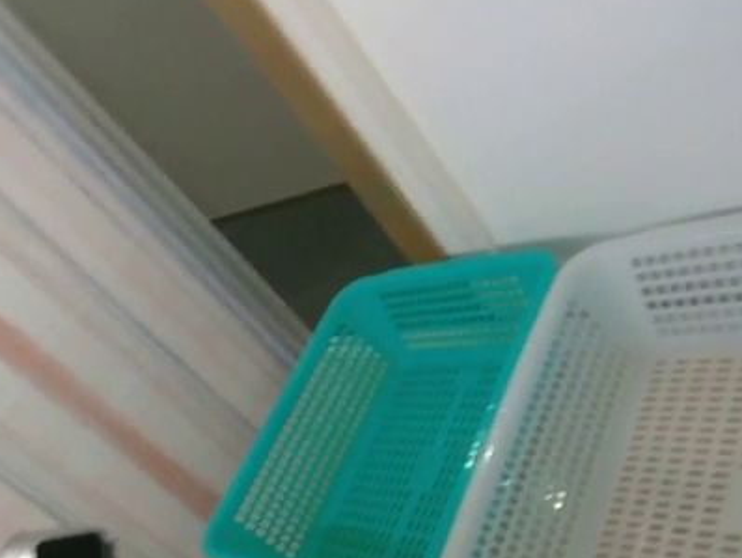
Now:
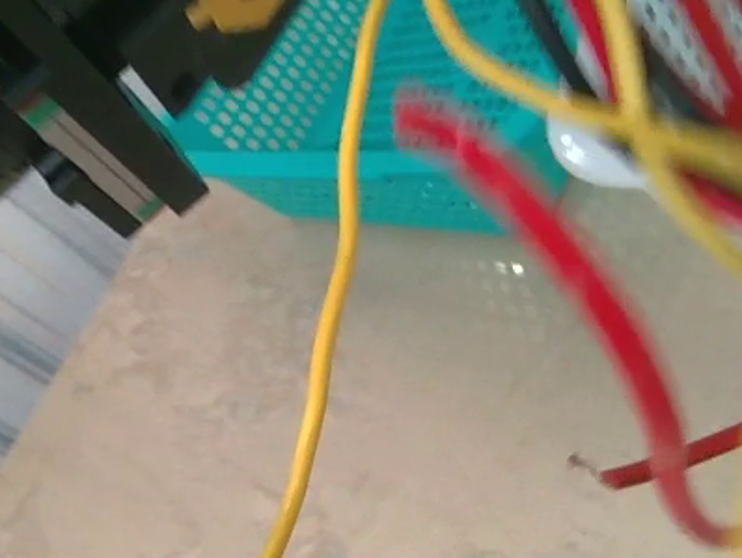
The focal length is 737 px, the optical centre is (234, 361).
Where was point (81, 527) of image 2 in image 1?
out of view
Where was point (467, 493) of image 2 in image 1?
out of view
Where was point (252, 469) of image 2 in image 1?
out of view
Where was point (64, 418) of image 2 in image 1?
out of view
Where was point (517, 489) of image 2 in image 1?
out of view
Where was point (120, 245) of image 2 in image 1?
out of view
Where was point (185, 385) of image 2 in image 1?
out of view
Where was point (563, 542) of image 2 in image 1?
out of view
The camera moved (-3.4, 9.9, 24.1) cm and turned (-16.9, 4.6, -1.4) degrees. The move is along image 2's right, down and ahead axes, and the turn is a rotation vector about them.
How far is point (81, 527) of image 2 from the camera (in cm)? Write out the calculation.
Same point in image 1: out of view, so can't triangulate
Depth by eye ≈ 50.3 cm
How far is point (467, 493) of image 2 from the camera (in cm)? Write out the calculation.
Same point in image 1: out of view, so can't triangulate
Depth by eye ≈ 34.9 cm
